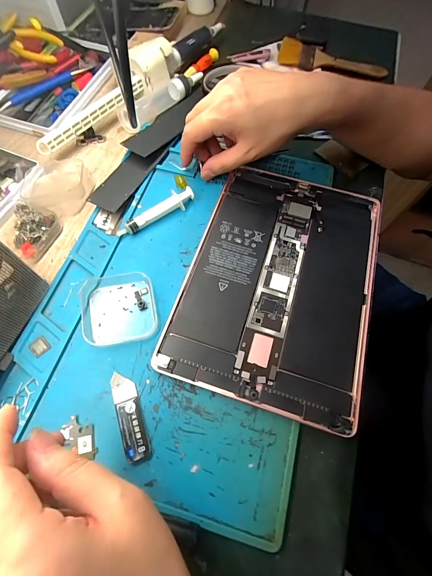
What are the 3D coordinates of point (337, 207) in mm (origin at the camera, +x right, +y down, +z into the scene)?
(135, -90, 311)

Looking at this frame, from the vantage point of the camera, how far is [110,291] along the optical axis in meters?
0.262

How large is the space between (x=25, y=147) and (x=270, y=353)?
0.384 m

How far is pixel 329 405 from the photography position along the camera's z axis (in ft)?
0.742

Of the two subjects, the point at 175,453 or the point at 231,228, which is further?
the point at 231,228

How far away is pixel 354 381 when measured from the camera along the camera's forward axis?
0.777ft

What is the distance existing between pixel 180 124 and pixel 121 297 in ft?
0.791

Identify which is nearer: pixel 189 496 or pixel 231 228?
pixel 189 496

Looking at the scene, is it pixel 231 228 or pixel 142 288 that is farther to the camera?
pixel 231 228

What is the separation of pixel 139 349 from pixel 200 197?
179 mm

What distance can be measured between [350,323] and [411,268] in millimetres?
1017

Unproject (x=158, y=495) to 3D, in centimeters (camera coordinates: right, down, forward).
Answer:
(-4.2, 15.1, 20.3)

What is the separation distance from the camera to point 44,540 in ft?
0.334

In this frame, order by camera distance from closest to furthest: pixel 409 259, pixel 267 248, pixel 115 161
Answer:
pixel 267 248, pixel 115 161, pixel 409 259

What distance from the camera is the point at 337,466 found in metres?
0.214

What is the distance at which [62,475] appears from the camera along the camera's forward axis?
137mm

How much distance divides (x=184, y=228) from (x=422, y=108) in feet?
0.909

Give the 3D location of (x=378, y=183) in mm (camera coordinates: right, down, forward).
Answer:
(192, -124, 329)

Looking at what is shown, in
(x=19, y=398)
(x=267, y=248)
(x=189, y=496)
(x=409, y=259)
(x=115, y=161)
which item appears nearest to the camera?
(x=189, y=496)

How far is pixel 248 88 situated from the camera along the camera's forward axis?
0.246m

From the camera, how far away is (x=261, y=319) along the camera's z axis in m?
0.257

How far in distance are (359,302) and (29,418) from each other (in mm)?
300

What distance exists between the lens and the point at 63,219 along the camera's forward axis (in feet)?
0.991
